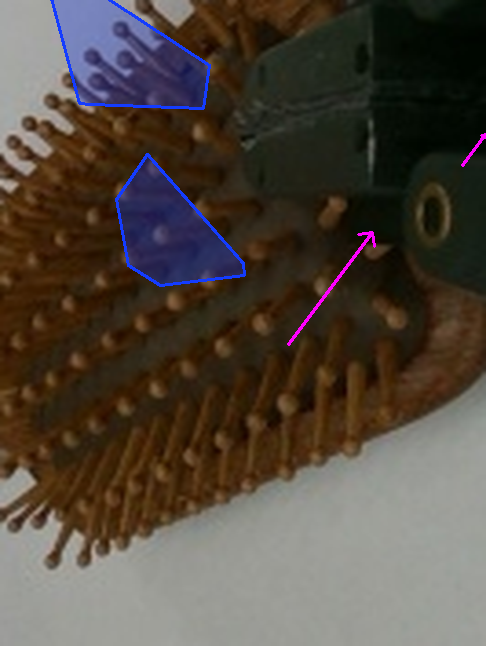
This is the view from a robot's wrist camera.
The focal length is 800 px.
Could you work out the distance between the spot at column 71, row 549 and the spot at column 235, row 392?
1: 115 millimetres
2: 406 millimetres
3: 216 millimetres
1: 115 millimetres
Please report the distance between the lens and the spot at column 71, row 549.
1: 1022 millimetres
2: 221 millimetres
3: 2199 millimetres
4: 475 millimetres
2: 221 millimetres
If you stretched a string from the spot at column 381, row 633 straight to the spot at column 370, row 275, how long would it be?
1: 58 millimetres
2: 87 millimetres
2: 87 millimetres
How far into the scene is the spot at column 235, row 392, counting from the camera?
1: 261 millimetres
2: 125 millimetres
2: 125 millimetres
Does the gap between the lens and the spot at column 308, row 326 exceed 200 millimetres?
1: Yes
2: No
2: No
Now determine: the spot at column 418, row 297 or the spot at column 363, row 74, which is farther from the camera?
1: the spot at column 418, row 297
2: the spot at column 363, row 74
1: the spot at column 418, row 297
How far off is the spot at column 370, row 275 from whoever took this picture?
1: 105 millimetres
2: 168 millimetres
1: 105 millimetres
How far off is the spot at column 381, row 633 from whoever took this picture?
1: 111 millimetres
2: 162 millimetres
2: 162 millimetres
